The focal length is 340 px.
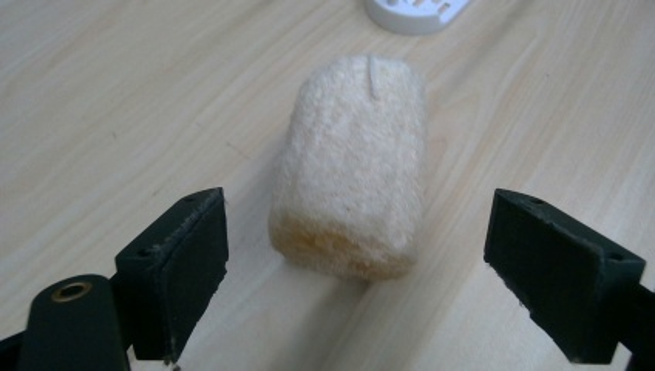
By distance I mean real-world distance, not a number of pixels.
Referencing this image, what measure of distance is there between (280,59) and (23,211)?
17.6 centimetres

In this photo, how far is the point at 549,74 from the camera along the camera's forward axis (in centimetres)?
21.2

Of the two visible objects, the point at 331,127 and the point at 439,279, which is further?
the point at 439,279

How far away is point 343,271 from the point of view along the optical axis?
14.7 centimetres

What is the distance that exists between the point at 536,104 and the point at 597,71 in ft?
0.168

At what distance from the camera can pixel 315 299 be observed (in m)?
0.158

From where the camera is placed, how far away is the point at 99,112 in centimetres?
21.6

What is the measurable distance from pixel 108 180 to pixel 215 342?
11.4 centimetres

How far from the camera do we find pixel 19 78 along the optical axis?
0.233 meters

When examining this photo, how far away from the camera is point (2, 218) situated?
18.5 cm

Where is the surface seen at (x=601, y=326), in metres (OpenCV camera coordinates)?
(0.053, 0.027, 0.065)

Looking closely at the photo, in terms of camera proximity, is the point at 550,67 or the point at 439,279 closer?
the point at 439,279

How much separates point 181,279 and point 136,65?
21.9 cm

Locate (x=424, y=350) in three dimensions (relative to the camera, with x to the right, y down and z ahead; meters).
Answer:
(0.042, 0.072, 0.147)

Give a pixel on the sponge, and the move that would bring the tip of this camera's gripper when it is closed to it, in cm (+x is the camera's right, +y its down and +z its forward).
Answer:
[351,192], offset (-0.2, -0.5, 0.0)

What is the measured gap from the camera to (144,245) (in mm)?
66

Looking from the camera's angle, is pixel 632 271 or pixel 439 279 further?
pixel 439 279

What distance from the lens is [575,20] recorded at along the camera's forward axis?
0.234 m
